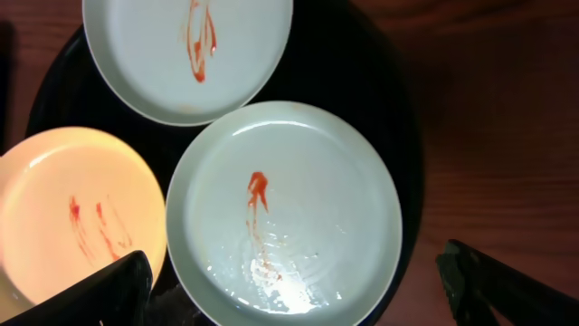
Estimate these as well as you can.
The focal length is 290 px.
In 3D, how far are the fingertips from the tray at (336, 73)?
18.1 cm
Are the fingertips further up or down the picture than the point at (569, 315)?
Up
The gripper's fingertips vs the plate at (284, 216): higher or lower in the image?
Lower
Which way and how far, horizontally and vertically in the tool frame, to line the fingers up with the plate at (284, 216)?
Left 0.3 cm; down 6.9 cm
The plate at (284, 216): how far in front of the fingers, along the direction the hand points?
12.8 cm
